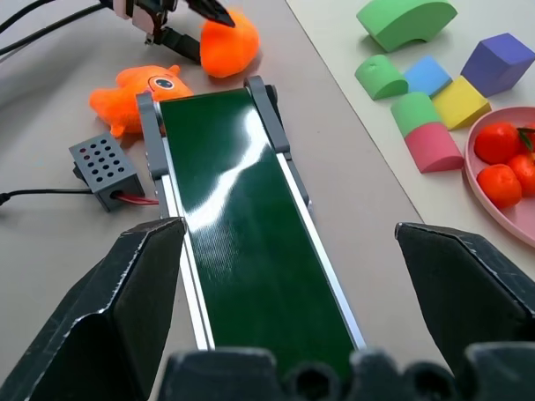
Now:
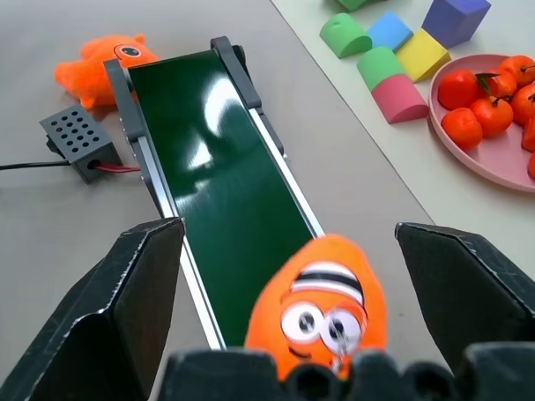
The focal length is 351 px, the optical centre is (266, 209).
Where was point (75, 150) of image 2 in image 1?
[99, 179]
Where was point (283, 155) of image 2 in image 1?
[307, 203]
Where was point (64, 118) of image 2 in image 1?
[93, 146]
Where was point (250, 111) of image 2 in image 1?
[278, 156]
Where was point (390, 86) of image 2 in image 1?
[424, 134]
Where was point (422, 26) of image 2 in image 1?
[462, 73]
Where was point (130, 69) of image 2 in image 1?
[162, 102]
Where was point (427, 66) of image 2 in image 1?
[465, 115]
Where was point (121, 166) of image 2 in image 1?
[143, 197]
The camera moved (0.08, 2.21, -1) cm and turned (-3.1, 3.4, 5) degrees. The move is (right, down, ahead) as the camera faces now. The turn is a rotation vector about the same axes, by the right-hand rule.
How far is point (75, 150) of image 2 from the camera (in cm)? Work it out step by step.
Same point in image 1: (99, 179)
Lens distortion: small
Without the rotation = (99, 179) rotated by (3.1, -3.4, -5) degrees = (69, 175)
Shift in y = 175 - 150 = 25 px
Pixels from centre = 175 - 209 = -34 px
Depth = (focal length × move down - pixels from centre × move ahead) / shift = (351 × 2.21 - (-34) × (-1)) / 25 = (775.71 - 34) / 25 = 741.71 / 25 = 29.7 cm
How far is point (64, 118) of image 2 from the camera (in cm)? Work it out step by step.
Same point in image 1: (93, 146)
Lens distortion: small
Without the rotation = (93, 146) rotated by (3.1, -3.4, -5) degrees = (58, 141)
Shift in y = 141 - 118 = 23 px
Pixels from centre = 141 - 209 = -68 px
Depth = (focal length × move down - pixels from centre × move ahead) / shift = (351 × 2.21 - (-68) × (-1)) / 23 = (775.71 - 68) / 23 = 707.71 / 23 = 30.8 cm
